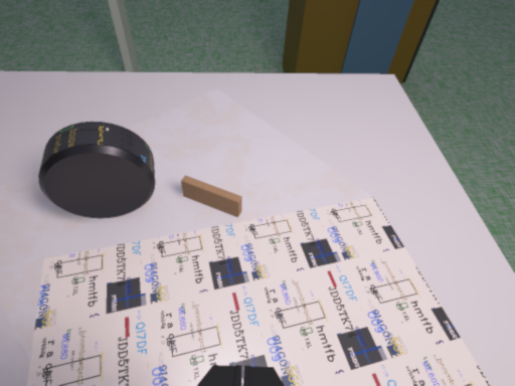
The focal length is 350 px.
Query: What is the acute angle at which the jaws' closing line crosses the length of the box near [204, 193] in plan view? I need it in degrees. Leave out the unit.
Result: 22
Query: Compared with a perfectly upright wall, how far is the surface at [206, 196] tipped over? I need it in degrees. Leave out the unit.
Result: 1
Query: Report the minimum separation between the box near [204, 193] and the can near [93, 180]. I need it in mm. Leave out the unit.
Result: 23
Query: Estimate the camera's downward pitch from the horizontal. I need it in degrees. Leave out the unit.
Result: 49
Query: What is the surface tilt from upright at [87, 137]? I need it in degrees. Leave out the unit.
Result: 88
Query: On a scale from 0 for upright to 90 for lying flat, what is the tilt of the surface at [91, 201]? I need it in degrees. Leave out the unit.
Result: 0
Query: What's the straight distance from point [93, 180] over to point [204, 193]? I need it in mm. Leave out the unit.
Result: 91
